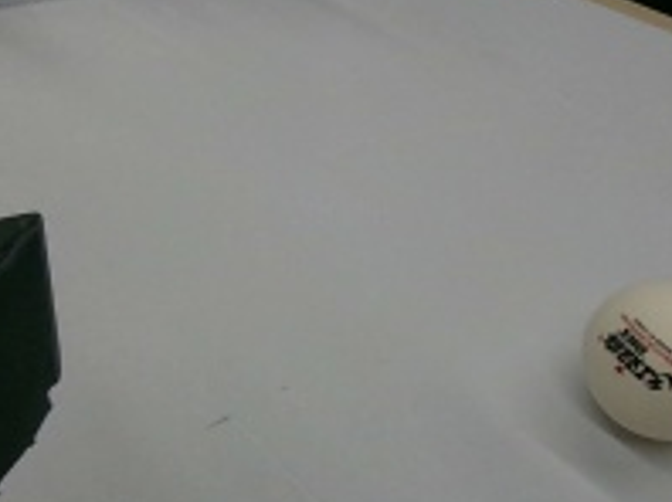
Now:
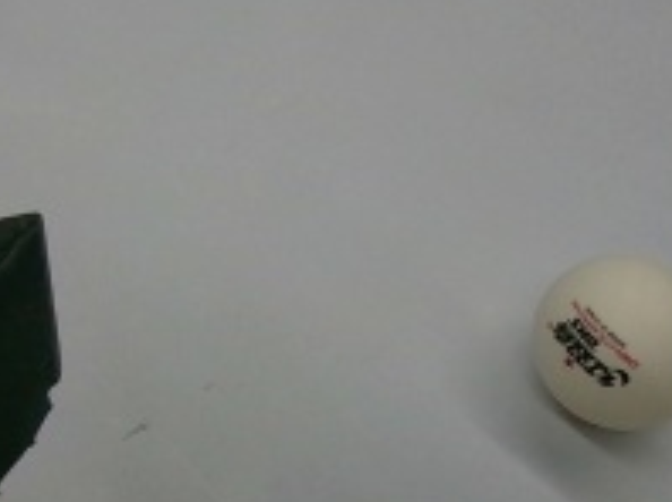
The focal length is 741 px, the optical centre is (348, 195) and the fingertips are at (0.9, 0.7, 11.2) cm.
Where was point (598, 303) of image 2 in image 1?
[645, 315]
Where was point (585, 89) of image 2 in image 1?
[611, 157]
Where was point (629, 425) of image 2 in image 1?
out of view
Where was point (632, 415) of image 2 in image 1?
out of view
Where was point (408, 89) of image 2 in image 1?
[449, 149]
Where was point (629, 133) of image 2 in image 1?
[654, 196]
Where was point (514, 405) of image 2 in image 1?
[562, 418]
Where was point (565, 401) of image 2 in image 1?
[612, 412]
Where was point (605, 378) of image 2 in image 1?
[654, 381]
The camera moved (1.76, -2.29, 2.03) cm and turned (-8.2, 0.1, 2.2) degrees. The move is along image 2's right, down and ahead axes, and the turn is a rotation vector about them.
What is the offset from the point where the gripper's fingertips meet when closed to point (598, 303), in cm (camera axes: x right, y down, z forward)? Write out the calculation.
In image 1: (645, 315)
Lens distortion: small
With the camera's turn undone = (645, 315) rotated by (8.2, -0.1, -2.2) degrees = (642, 197)
Shift in y = 197 - 303 = -106 px
Pixels from centre = 197 - 195 = 2 px
Depth = (focal length × move down - pixels from centre × move ahead) / shift = (741 × (-2.29) - 2 × 2.03) / (-106) = (-1696.89 - 4.06) / (-106) = -1700.95 / (-106) = 16.0 cm
Right of the camera = (x - centre x) × depth / focal length = (598 - 348) × 16.0 / 741 = 5.4 cm
Down from the camera = (y - centre y) × depth / focal length = (303 - 195) × 16.0 / 741 = 2.3 cm
Offset = (right, down, depth) - fingertips = (5.4, 2.3, 16.0) - (0.9, 0.7, 11.2) = (4.5, 1.6, 4.8) cm
Between the fingers? no
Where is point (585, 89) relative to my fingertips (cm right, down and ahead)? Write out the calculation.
In image 1: (611, 157)
Lens distortion: small
With the camera's turn undone = (611, 157) rotated by (8.2, -0.1, -2.2) degrees = (611, 39)
Shift in y = 39 - 89 = -50 px
Pixels from centre = 39 - 195 = -156 px
Depth = (focal length × move down - pixels from centre × move ahead) / shift = (741 × (-2.29) - (-156) × 2.03) / (-50) = (-1696.89 - (-316.68)) / (-50) = -1380.21 / (-50) = 27.6 cm
Right of the camera = (x - centre x) × depth / focal length = (585 - 348) × 27.6 / 741 = 8.8 cm
Down from the camera = (y - centre y) × depth / focal length = (89 - 195) × 27.6 / 741 = -3.9 cm
Offset = (right, down, depth) - fingertips = (8.8, -3.9, 27.6) - (0.9, 0.7, 11.2) = (7.9, -4.6, 16.4) cm
Between the fingers? no
